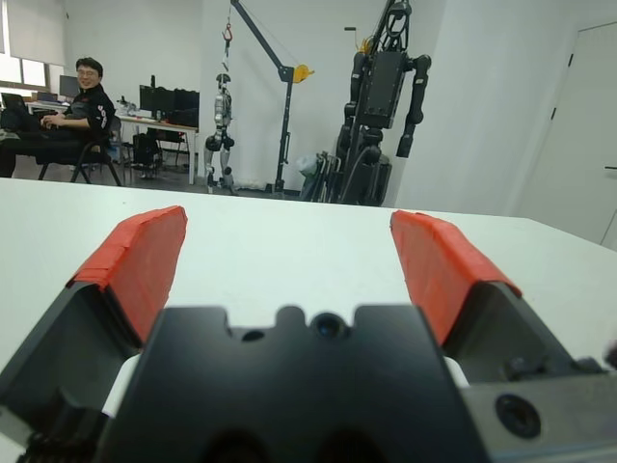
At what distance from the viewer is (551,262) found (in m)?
0.523

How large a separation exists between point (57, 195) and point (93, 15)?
4.185 metres

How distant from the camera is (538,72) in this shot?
2.814 m

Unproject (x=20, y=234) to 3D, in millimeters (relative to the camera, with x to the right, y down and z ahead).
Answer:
(-331, -9, 351)

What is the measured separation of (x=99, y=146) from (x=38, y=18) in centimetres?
241.4

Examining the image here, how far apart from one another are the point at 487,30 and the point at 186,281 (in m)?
3.713

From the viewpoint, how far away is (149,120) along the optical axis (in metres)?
3.191

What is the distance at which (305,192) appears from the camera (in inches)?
146.29

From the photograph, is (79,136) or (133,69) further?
(133,69)

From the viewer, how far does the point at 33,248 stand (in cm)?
32.5

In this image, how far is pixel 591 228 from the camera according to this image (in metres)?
2.526

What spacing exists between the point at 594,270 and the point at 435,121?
9.672 feet

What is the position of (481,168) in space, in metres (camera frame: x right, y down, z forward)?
(2.091, -0.809, 3.159)

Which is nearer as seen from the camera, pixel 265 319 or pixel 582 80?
pixel 265 319

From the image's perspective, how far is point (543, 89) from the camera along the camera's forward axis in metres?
2.867

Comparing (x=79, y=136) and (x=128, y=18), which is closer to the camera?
(x=79, y=136)

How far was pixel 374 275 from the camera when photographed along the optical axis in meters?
0.375

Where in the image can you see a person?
(71,111)
